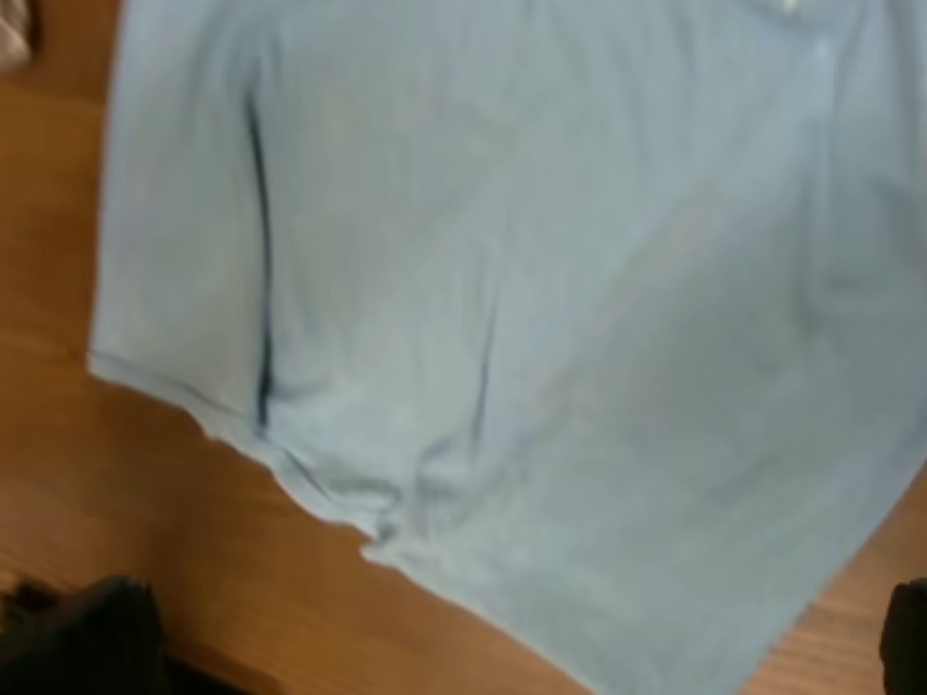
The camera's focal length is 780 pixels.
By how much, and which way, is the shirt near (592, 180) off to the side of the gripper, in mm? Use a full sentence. The lateral move that lines the hand up with the shirt is 32 mm to the right.
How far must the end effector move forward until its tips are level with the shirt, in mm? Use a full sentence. The remaining forward travel before the fingers are even with the shirt is 285 mm.
